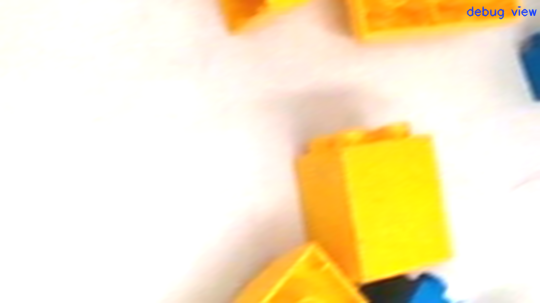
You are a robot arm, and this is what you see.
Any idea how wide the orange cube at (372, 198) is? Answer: Roughly 4.3 centimetres
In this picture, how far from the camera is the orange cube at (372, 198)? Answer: Roughly 23.1 centimetres
